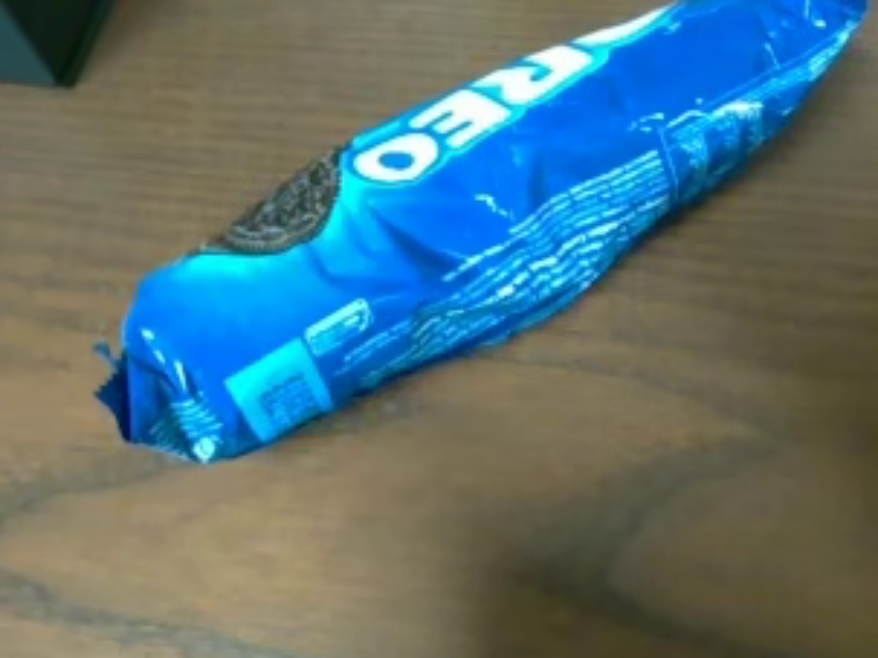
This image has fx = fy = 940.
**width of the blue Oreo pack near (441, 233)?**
It measures about 5.3 cm.

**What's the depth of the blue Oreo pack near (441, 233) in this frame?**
The depth is 19.3 cm.

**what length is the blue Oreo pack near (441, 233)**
Around 17.2 cm long.

